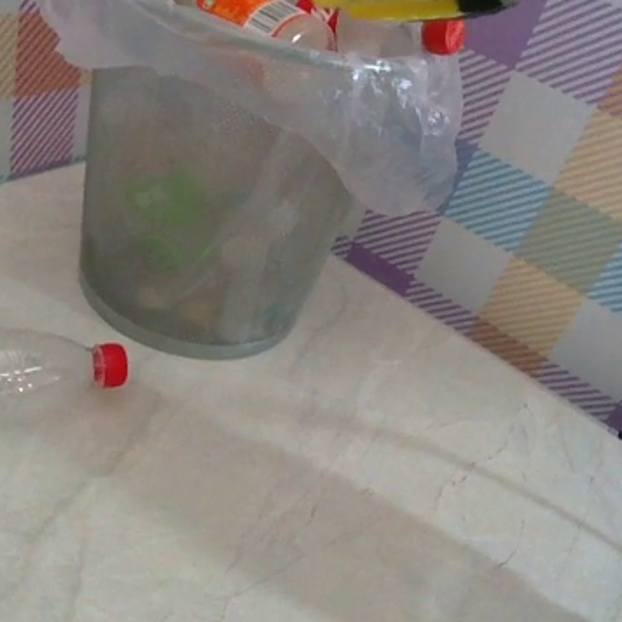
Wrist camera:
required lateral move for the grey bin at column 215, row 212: Left
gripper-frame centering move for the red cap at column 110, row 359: Left by 5.0 in and down by 7.9 in
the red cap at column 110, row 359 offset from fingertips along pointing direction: 13.8 in
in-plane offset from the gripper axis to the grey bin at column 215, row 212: Left by 2.0 in and down by 4.2 in
